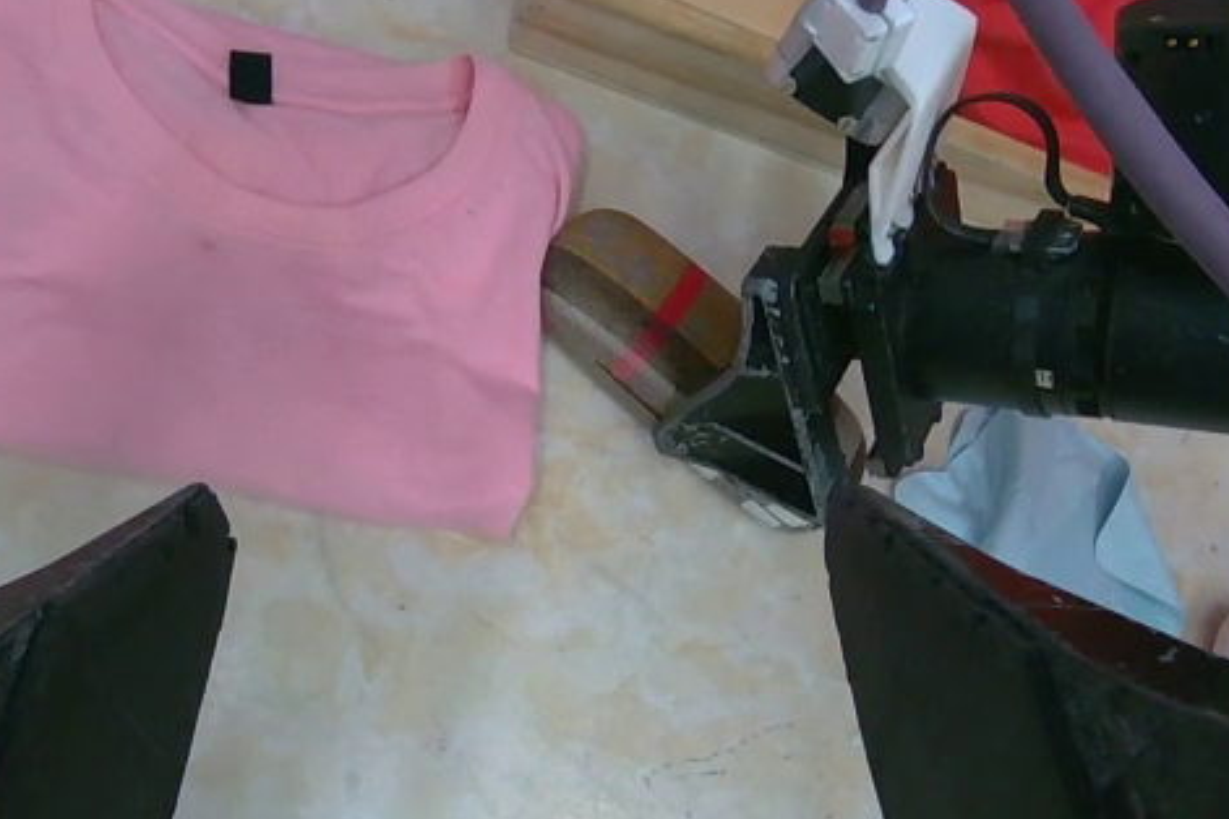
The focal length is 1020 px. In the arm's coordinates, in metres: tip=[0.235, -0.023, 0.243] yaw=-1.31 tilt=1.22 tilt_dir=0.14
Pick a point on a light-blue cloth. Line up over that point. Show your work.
Light-blue cloth: at (1034, 491)
Going straight down, the gripper lands at: (328, 642)
Gap right in the image ≈ 0.309 m
Gap up in the image ≈ 0.073 m
Image right, in the arm's axes = (cos(yaw), sin(yaw)) = (cos(-1.31), sin(-1.31)) = (0.258, -0.966)
Image up, in the arm's axes = (-sin(yaw), cos(yaw)) = (0.966, 0.258)
Move = gap right × image right + gap up × image up = 0.309 × (0.258, -0.966) + 0.073 × (0.966, 0.258) = (0.150, -0.280) m
Goal = tip + move = (0.235, -0.023) + (0.150, -0.280) = (0.385, -0.303) m
Length of the move = √(0.150² + (-0.280)²) = 0.318 m
Lined up before moving (within 0.02 m)? 0.318 ≥ 0.02, so no
